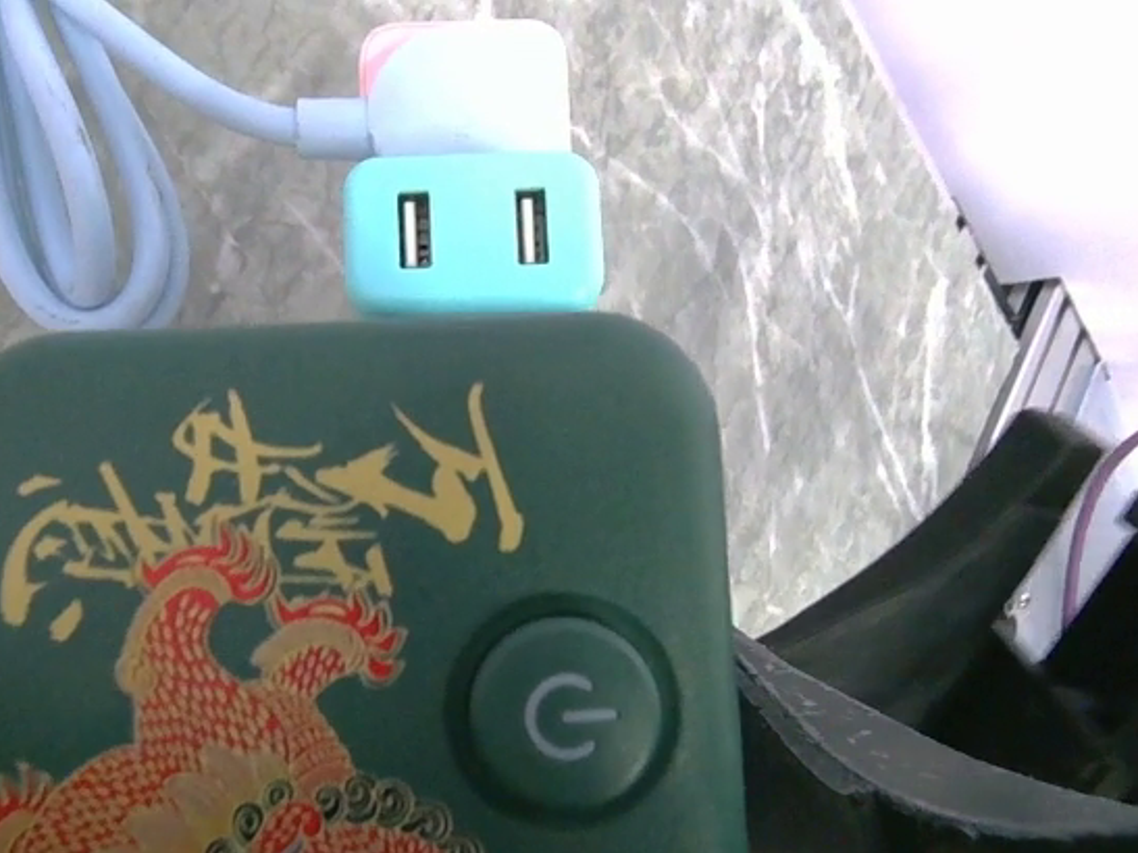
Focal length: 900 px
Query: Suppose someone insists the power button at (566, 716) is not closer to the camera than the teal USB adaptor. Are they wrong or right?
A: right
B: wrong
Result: B
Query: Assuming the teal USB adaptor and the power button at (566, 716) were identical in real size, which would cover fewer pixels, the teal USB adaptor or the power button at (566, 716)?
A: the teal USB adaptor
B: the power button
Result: A
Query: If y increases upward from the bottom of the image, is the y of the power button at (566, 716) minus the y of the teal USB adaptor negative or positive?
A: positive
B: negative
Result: B
